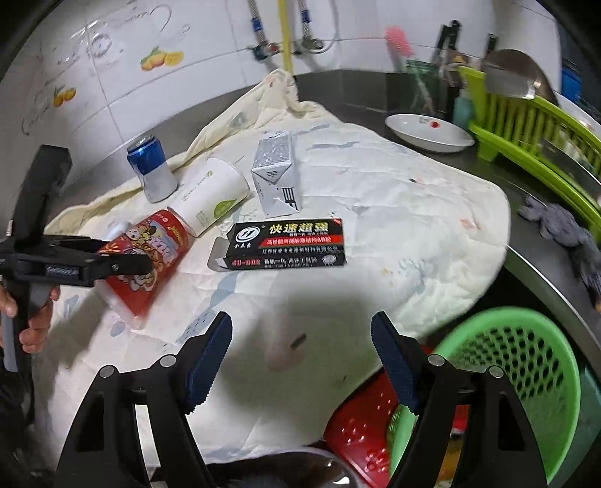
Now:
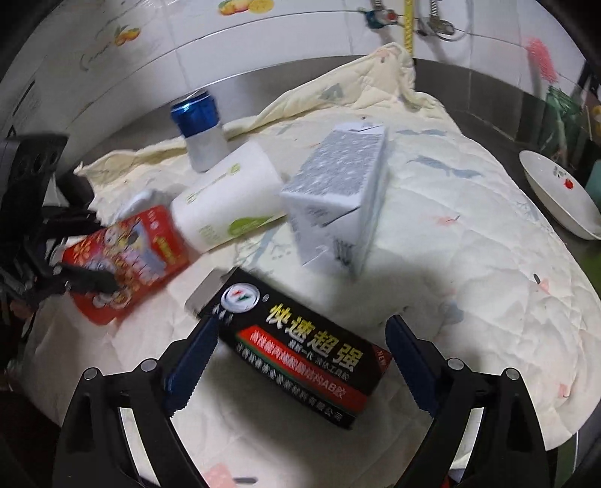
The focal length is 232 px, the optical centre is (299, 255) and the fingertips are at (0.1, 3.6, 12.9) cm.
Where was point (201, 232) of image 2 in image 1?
[198, 217]
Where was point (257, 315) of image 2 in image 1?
[263, 235]
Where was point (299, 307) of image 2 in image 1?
[283, 221]
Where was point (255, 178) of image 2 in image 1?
[225, 173]
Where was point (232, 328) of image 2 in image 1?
[254, 246]
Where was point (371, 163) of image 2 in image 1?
[288, 148]
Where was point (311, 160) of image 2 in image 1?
[258, 154]
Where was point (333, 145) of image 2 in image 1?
[265, 145]
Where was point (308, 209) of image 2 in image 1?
[267, 174]
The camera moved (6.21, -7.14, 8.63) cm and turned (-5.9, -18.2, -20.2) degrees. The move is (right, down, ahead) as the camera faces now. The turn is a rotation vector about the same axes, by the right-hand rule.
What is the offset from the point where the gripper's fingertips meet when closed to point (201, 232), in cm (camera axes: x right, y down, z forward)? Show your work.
In image 1: (198, 217)
Lens distortion: small
Without the rotation = (198, 217) rotated by (5.9, 18.2, 20.2) degrees = (296, 177)
Shift in x = 296 - 201 = 95 px
Pixels from centre = 296 - 299 = -3 px
Depth = (focal length * move right - pixels from centre * move ahead) / shift = (232 * 6.21 - (-3) * 8.63) / 95 = (1440.72 - (-25.89)) / 95 = 1466.61 / 95 = 15.4 cm
Right of the camera: about -7.0 cm
Down from the camera: about -1.7 cm
Offset = (right, down, depth) - fingertips = (-7.0, -1.7, 15.4) - (0.1, 3.6, 12.9) = (-7.1, -5.3, 2.5) cm
Would the fingertips close on that exact spot? no
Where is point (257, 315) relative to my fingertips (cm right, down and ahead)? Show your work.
In image 1: (263, 235)
Lens distortion: small
Without the rotation = (263, 235) rotated by (5.9, 18.2, 20.2) degrees = (350, 212)
Shift in y = 212 - 315 = -103 px
Pixels from centre = 212 - 255 = -43 px
Depth = (focal length * move down - pixels from centre * move ahead) / shift = (232 * (-7.14) - (-43) * 8.63) / (-103) = (-1656.48 - (-371.09)) / (-103) = -1285.39 / (-103) = 12.5 cm
Right of the camera: about -2.4 cm
Down from the camera: about 3.4 cm
Offset = (right, down, depth) - fingertips = (-2.4, 3.4, 12.5) - (0.1, 3.6, 12.9) = (-2.5, -0.2, -0.4) cm
Would the fingertips close on that exact spot? maybe
